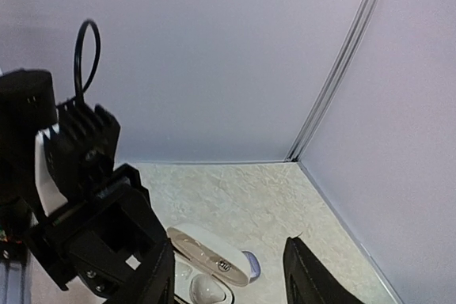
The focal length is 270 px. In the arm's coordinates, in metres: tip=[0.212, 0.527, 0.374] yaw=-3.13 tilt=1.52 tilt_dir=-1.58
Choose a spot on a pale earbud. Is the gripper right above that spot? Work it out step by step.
Pale earbud: pixel (206, 291)
Going straight down, the gripper lands at: (201, 296)
Gap right in the image ~ 0.002 m
Gap up in the image ~ 0.004 m
Image right, in the arm's axes = (cos(yaw), sin(yaw)) = (cos(-3.13), sin(-3.13)) = (-1.000, -0.012)
Image up, in the arm's axes = (-sin(yaw), cos(yaw)) = (0.012, -1.000)
Move = gap right * image right + gap up * image up = 0.002 * (-1.000, -0.012) + 0.004 * (0.012, -1.000) = (-0.002, -0.004) m
Target = tip + move = (0.212, 0.527) + (-0.002, -0.004) = (0.210, 0.523) m
Distance to move = sqrt((-0.002)**2 + (-0.004)**2) = 0.004 m
Lined up (within 0.02 m)? 0.004 < 0.02, so yes
